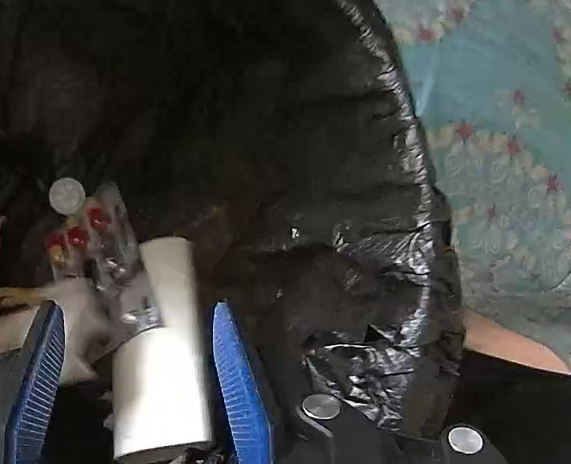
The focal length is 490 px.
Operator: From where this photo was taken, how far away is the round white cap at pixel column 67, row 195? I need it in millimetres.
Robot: approx. 249 millimetres
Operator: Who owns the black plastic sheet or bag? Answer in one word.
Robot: Unknown
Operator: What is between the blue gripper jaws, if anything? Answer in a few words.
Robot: A white cylindrical object
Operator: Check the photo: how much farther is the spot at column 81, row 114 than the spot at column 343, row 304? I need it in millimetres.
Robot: approx. 109 millimetres
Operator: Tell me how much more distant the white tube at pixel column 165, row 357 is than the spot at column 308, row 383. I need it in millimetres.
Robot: approx. 108 millimetres
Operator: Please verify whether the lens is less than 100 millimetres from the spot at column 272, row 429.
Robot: yes
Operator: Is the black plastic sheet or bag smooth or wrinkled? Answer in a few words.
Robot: Wrinkled
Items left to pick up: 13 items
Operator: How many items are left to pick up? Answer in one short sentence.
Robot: There are 13 items left to pick up.
